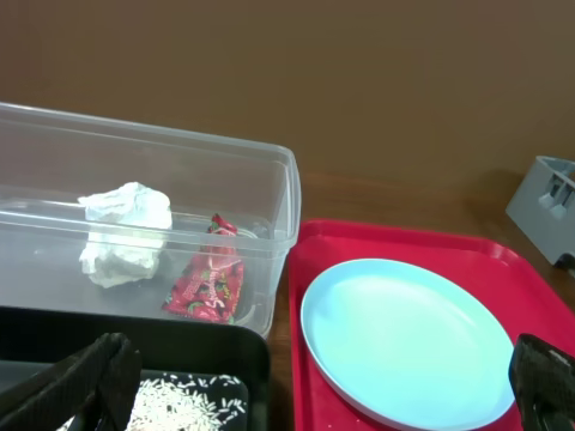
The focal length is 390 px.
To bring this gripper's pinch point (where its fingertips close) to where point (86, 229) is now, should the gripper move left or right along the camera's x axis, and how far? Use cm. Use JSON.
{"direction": "left", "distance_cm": 13.8}

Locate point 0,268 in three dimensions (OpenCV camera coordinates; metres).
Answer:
(-0.235, 0.044, 0.343)

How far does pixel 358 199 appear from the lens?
57.4 centimetres

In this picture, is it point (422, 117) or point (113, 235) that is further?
point (422, 117)

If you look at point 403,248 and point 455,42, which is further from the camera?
point 455,42

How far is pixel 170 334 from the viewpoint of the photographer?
0.880 feet

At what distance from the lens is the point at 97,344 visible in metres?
0.09

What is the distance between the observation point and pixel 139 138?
40.0cm

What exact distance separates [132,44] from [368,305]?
45.4 centimetres

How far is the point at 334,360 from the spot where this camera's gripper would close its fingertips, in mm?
226

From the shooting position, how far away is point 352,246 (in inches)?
17.91

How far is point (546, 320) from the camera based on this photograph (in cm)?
38.5

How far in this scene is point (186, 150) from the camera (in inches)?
15.93

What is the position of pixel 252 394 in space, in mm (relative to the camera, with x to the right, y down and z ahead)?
(-24, 124, 272)

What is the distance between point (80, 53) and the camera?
53.9 cm

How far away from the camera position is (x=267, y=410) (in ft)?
0.83

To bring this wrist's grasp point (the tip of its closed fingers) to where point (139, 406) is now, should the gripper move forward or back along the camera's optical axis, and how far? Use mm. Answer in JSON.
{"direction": "forward", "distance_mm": 161}

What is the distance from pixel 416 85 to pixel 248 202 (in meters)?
0.32

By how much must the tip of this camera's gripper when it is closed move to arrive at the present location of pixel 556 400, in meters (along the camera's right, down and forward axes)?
(0.045, 0.003, -0.023)

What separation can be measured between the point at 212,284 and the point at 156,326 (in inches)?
2.98

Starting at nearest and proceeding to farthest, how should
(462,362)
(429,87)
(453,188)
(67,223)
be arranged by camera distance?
1. (67,223)
2. (462,362)
3. (429,87)
4. (453,188)

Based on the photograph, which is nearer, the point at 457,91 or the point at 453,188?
the point at 457,91

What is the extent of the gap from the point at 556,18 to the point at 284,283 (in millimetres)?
535

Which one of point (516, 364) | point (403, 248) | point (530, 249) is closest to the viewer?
point (516, 364)

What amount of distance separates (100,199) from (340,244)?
0.823ft

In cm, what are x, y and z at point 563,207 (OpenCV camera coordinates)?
(37.7, -1.1, 49.3)

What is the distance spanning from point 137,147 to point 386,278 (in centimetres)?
28.5
